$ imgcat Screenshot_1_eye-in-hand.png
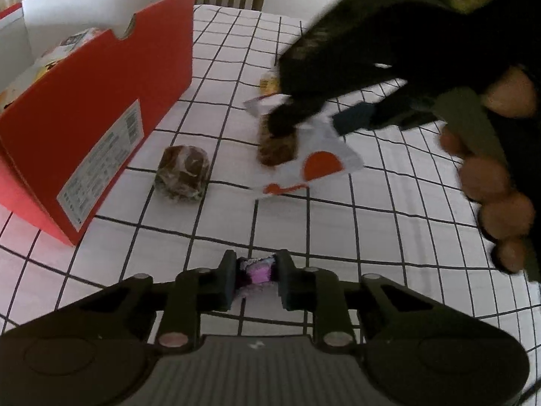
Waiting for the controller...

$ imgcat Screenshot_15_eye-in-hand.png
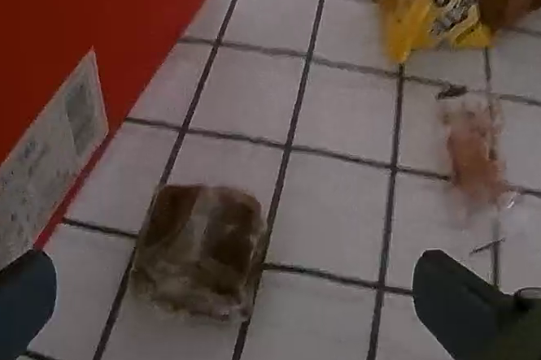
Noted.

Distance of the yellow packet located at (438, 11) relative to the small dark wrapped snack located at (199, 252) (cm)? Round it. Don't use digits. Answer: fourteen centimetres
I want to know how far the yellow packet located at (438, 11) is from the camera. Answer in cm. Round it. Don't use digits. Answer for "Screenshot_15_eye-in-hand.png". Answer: twenty-three centimetres
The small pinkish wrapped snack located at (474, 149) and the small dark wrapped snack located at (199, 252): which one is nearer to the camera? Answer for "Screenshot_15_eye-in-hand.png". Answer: the small dark wrapped snack
